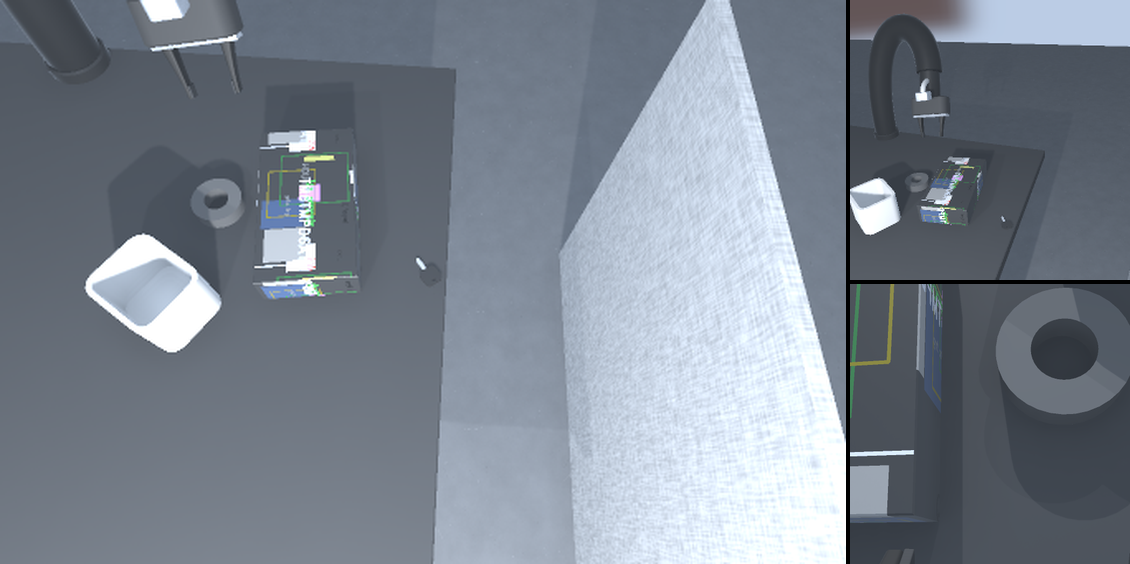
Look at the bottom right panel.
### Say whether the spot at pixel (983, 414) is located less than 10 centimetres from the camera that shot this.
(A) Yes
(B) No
(B)

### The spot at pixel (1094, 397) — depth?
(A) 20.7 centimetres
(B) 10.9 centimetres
(A)

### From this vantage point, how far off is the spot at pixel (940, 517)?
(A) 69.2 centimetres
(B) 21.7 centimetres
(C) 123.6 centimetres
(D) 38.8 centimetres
(B)

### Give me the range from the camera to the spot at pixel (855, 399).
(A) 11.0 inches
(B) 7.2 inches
(B)

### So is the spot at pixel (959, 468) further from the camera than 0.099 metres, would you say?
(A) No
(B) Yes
(B)

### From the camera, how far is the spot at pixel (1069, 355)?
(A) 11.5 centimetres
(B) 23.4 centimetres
(B)

